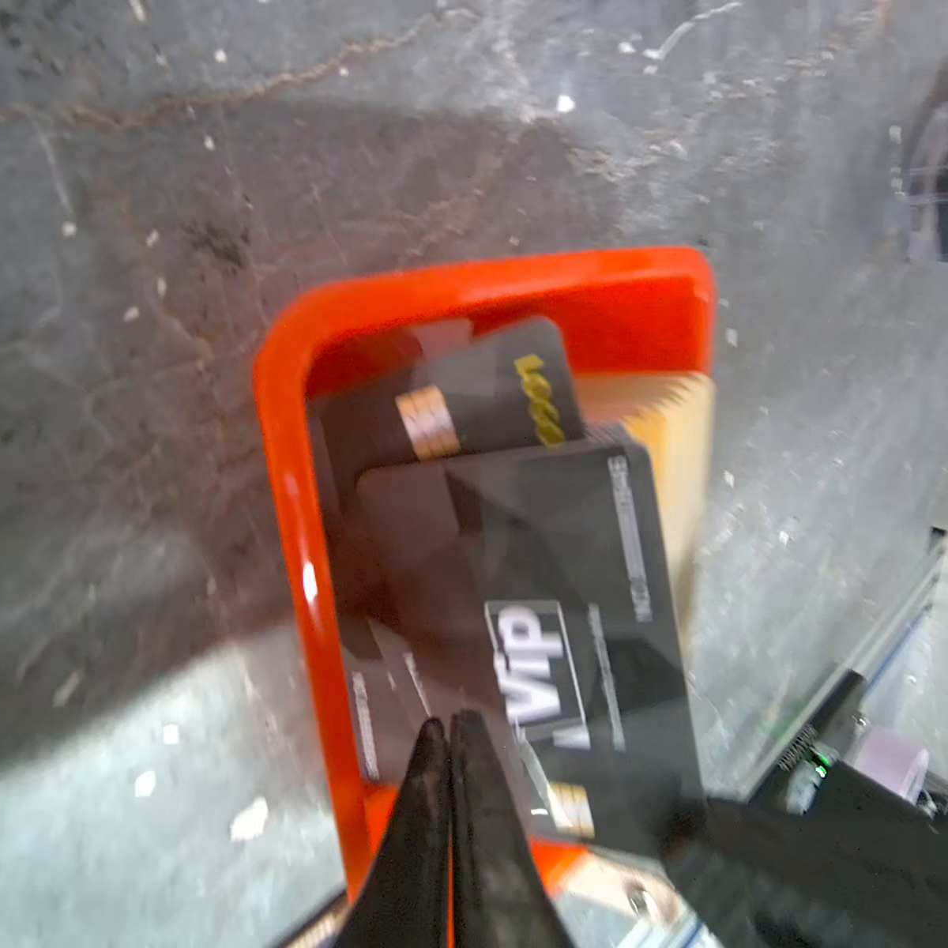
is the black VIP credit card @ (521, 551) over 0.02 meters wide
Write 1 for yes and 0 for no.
1
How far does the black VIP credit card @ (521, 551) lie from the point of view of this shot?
9.5 centimeters.
